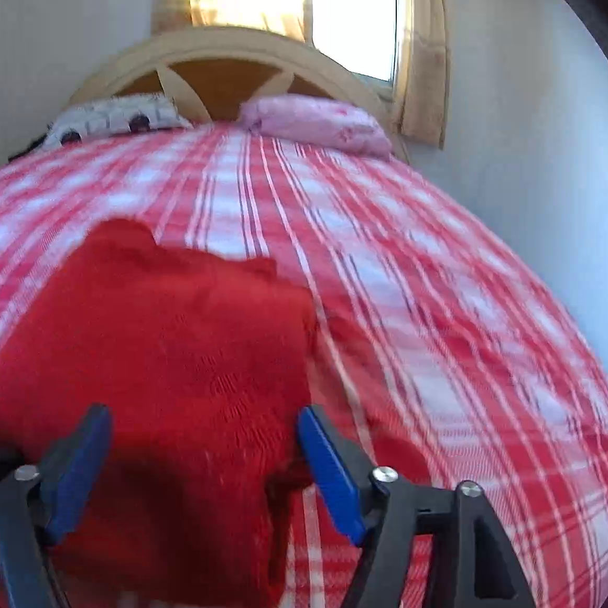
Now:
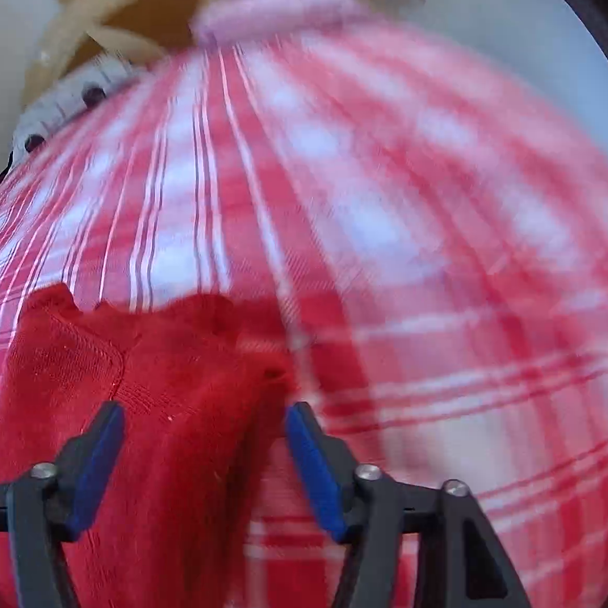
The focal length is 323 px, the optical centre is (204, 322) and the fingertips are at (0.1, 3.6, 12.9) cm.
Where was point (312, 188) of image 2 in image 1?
[333, 243]
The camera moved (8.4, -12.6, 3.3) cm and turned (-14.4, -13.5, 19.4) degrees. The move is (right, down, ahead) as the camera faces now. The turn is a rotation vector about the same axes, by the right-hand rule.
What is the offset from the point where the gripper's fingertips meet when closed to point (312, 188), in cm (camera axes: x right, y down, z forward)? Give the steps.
Same point in image 1: (333, 243)
Lens distortion: significant, but it mostly cancels in the depth
Without the rotation = (333, 243) rotated by (14.4, 13.5, -19.4) degrees = (395, 66)
Disparity in y = 66 − 188 = -122 px
Pixels from centre = 66 − 322 = -256 px
Depth = (focal length × move down − pixels from centre × move ahead) ÷ disparity = (323 × (-12.6) − (-256) × 3.3) ÷ (-122) = (-4069.8 − (-844.8)) ÷ (-122) = -3225 ÷ (-122) = 26.4 cm
Right of the camera ≈ 9.8 cm
Down from the camera ≈ -12.2 cm
From the fingertips = (right, down, depth) − fingertips = (9.8, -12.2, 26.4) − (0.1, 3.6, 12.9) = (9.7, -15.8, 13.5) cm
If I closed now, would that point be between the fingertips? no
